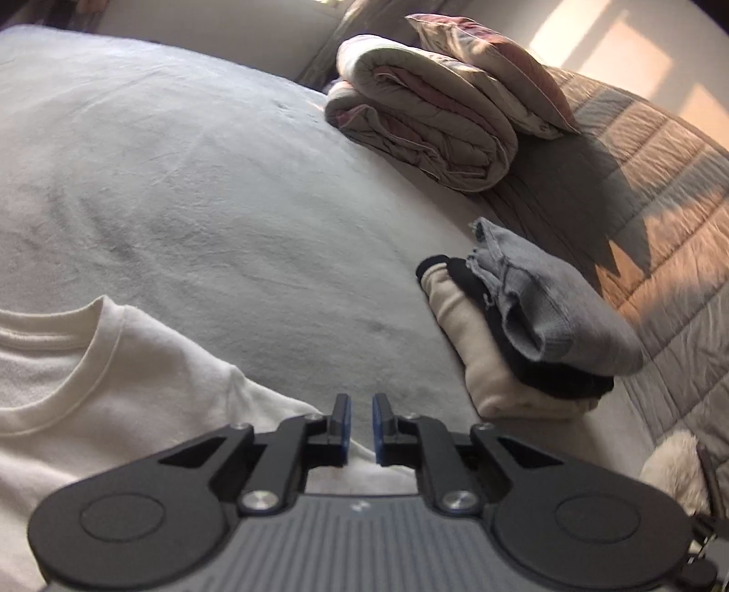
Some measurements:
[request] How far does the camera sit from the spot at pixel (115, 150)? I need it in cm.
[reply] 23.8 cm
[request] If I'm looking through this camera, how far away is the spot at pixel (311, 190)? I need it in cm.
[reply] 37.6 cm
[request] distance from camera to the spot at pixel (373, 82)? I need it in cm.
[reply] 62.2 cm
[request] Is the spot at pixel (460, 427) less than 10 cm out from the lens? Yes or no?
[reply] No
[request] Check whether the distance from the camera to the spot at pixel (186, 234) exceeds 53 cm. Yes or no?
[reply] No
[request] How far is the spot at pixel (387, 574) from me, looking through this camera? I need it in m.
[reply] 0.042 m
